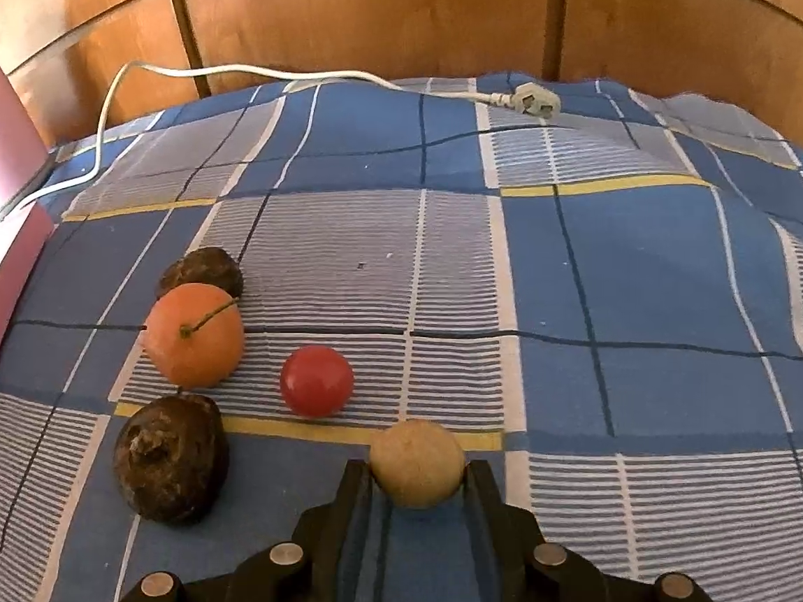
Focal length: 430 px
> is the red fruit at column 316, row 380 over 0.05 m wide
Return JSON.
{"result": false}
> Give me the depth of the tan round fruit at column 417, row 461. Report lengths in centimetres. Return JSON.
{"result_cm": 11.2}
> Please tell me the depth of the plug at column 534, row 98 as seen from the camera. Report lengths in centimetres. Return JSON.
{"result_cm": 27.4}
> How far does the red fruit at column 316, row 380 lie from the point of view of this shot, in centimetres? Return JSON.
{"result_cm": 14.0}
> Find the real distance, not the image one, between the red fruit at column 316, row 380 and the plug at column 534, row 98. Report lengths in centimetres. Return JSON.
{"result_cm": 27.3}
